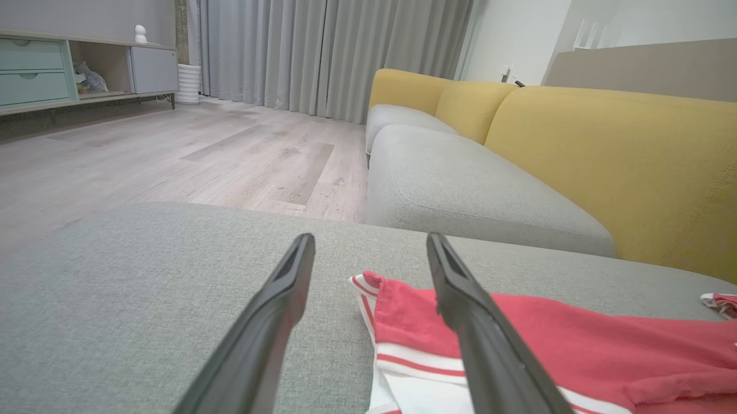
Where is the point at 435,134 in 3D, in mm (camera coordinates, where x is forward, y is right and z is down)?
(1284, 305, -387)

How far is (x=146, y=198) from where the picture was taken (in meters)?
1.043

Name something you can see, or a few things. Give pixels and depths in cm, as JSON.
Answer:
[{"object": "low cabinet", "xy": [69, 69], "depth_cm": 142.3}, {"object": "wooden floor", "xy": [172, 149], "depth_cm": 154.0}]

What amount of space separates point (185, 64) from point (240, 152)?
1.714 meters

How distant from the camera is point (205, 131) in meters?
1.948

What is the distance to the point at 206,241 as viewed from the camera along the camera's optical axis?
289 mm

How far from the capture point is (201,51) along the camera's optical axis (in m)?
3.115

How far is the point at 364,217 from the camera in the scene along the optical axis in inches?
48.02

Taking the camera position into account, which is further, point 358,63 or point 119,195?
point 358,63

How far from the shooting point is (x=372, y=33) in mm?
3092

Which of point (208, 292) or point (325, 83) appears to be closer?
point (208, 292)

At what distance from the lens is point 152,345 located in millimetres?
176

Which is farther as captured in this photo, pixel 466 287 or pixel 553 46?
pixel 553 46

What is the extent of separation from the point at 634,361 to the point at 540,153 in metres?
1.040

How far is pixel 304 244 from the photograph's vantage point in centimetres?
9.5

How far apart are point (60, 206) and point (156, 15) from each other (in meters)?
2.455

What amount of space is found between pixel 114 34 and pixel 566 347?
3.112 m

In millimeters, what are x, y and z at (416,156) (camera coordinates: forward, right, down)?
(868, 147, -195)
